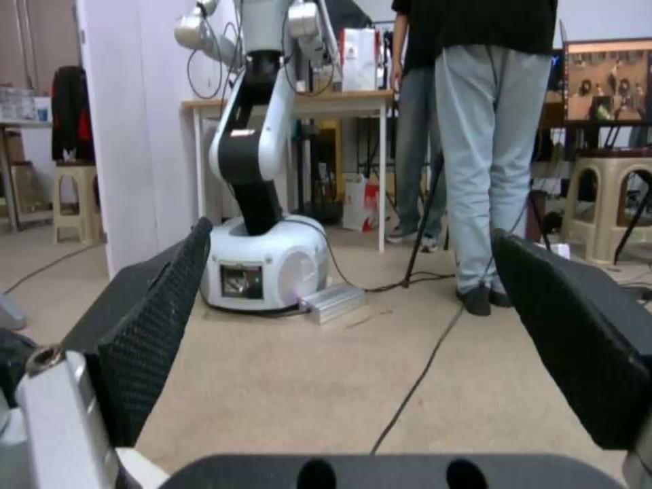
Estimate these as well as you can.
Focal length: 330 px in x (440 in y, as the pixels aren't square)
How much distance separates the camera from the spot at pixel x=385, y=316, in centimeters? 124.4cm
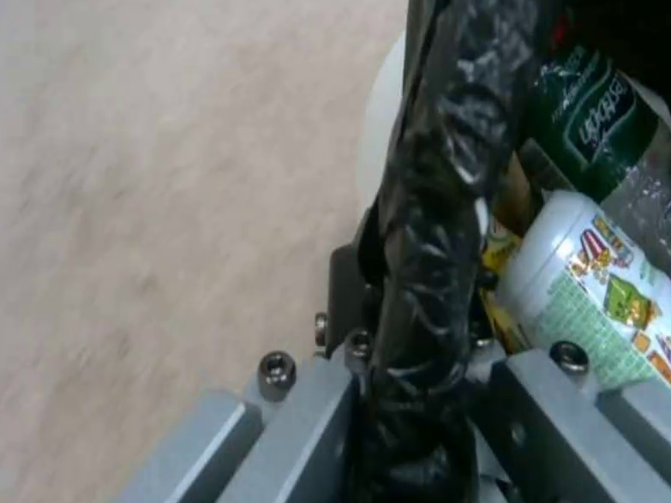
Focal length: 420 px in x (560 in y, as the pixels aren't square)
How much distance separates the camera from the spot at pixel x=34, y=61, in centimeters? 61.3cm
